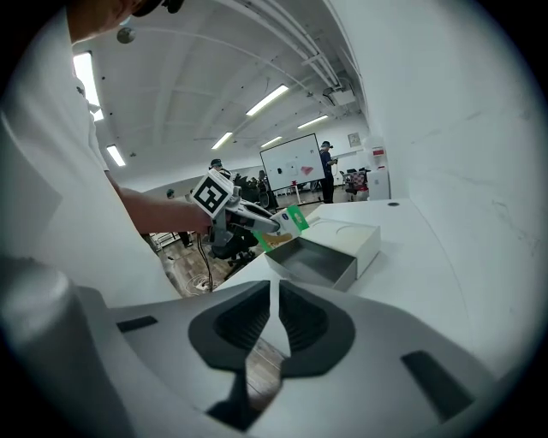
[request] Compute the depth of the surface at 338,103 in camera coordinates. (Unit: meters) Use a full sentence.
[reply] Relative to the camera, the surface at 338,103 sits at a depth of 2.75 meters.
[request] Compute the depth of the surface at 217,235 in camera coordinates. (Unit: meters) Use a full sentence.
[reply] Relative to the camera, the surface at 217,235 sits at a depth of 0.27 meters.
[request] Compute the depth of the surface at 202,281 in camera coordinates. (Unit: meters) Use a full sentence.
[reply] Relative to the camera, the surface at 202,281 sits at a depth of 1.60 meters.
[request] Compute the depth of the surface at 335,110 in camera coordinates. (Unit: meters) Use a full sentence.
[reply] Relative to the camera, the surface at 335,110 sits at a depth of 3.53 meters.
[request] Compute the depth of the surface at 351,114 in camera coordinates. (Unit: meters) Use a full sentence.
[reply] Relative to the camera, the surface at 351,114 sits at a depth of 3.75 meters.
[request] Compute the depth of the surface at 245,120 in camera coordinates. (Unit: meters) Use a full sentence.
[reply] Relative to the camera, the surface at 245,120 sits at a depth of 3.74 meters.
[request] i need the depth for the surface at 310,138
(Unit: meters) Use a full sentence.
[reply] The range from the camera to the surface at 310,138 is 2.17 meters.
